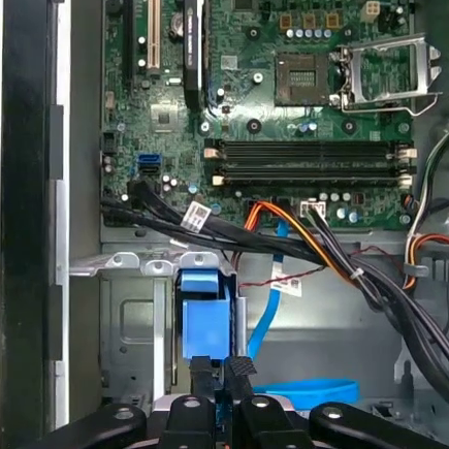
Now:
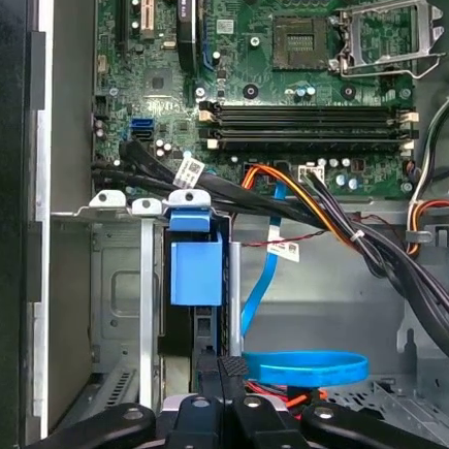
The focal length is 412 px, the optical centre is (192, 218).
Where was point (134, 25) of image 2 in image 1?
[141, 63]
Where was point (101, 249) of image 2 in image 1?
[110, 278]
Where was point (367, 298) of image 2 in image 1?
[367, 325]
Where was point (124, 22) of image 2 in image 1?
[131, 60]
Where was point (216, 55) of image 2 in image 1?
[220, 92]
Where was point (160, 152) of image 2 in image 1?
[166, 187]
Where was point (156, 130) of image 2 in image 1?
[162, 165]
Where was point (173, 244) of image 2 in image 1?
[184, 302]
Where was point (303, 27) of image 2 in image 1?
[305, 63]
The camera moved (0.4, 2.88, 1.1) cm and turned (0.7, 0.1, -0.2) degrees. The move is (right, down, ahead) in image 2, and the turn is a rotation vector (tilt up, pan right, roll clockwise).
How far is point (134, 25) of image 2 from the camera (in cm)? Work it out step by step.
Same point in image 1: (141, 63)
Lens distortion: small
Corrected for the turn = (141, 63) rotated by (-0.7, -0.1, 0.2) degrees = (141, 69)
Shift in y = 69 - 25 = 44 px
Pixels from centre = 69 - 218 = -149 px
Depth = (focal length × move down - pixels from centre × move ahead) / shift = (412 × 2.88 - (-149) × 1.1) / 44 = (1186.56 - (-163.9)) / 44 = 1350.46 / 44 = 30.7 cm
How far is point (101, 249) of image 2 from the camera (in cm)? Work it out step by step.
Same point in image 1: (110, 278)
Lens distortion: small
Corrected for the turn = (110, 278) rotated by (-0.7, -0.1, 0.2) degrees = (109, 283)
Shift in y = 283 - 249 = 34 px
Pixels from centre = 283 - 218 = 65 px
Depth = (focal length × move down - pixels from centre × move ahead) / shift = (412 × 2.88 - 65 × 1.1) / 34 = (1186.56 - 71.5) / 34 = 1115.06 / 34 = 32.8 cm
